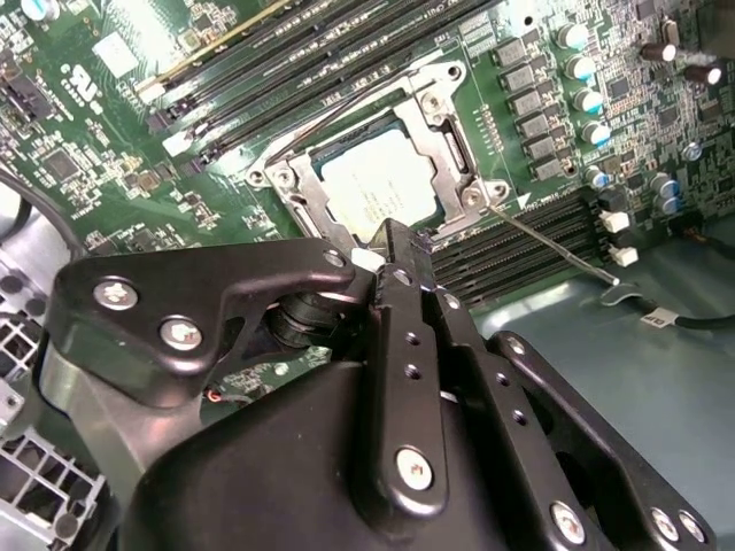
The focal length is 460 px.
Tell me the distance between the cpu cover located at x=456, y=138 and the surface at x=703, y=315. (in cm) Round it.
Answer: Just about 12 centimeters.
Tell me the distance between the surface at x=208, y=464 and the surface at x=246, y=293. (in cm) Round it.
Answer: Just about 4 centimeters.
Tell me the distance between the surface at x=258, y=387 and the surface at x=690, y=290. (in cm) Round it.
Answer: Just about 23 centimeters.
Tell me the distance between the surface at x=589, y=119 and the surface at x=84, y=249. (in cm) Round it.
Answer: Just about 23 centimeters.
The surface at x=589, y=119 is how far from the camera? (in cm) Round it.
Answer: 19 centimeters, roughly.
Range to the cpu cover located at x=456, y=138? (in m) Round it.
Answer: The cpu cover located at x=456, y=138 sits about 0.19 meters away.
